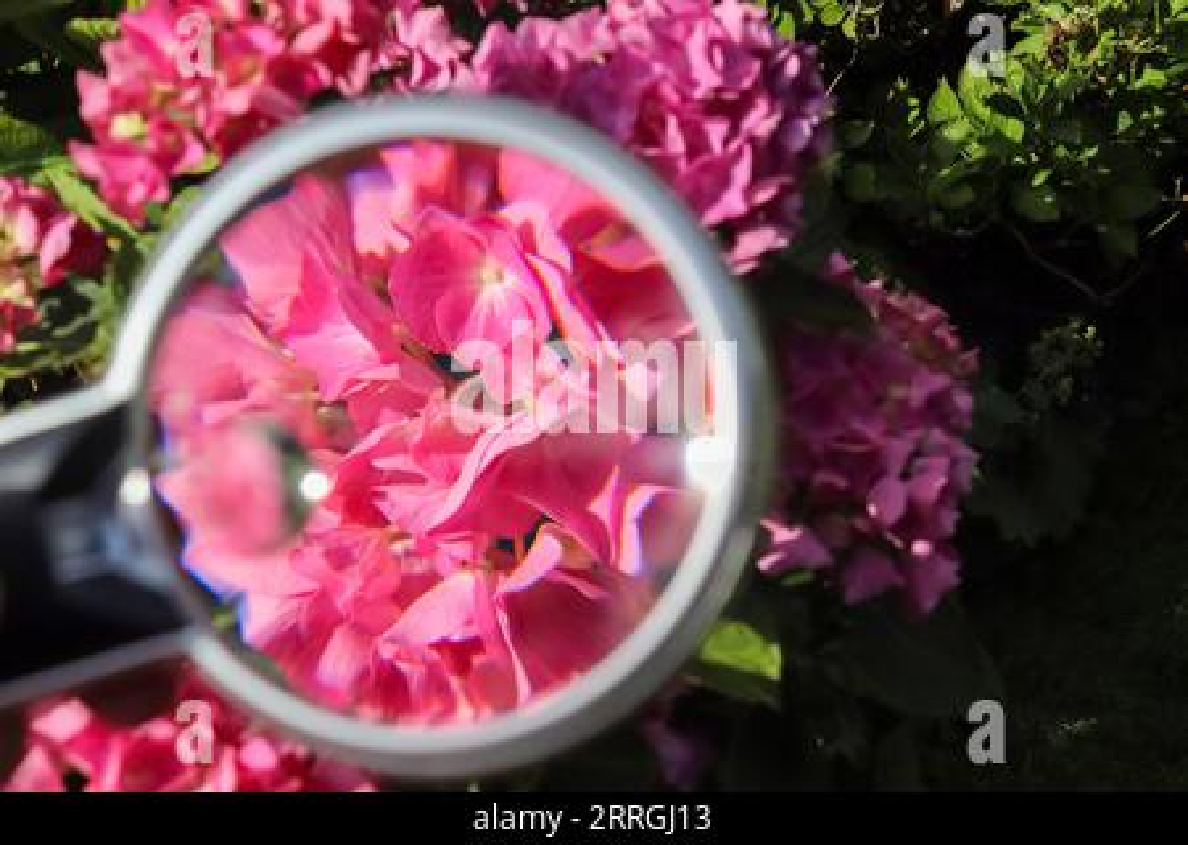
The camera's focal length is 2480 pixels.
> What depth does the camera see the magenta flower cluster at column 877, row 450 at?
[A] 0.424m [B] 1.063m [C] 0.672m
B
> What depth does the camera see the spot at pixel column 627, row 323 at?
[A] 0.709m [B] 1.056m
B
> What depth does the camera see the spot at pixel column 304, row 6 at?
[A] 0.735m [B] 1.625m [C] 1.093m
C
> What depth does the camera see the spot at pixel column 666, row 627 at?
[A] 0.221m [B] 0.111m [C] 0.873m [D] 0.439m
C
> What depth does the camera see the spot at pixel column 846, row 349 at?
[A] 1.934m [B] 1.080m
B
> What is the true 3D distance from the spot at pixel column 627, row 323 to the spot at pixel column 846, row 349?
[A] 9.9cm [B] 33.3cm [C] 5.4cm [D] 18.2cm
A
